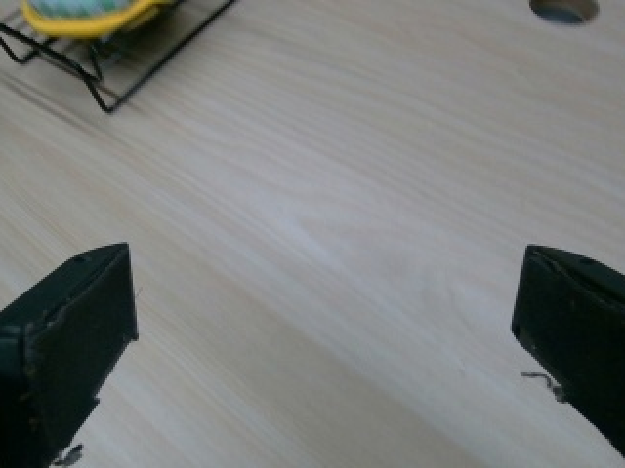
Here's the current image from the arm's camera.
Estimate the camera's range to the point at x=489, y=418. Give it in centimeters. 20.2 cm.
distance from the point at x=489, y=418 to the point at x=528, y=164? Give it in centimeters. 15.3 cm.
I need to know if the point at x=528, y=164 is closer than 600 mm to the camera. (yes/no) Yes.
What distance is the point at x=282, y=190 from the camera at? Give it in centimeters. 26.5 cm.
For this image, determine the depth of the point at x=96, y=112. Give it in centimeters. 30.2 cm.
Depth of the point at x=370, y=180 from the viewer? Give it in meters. 0.266 m.
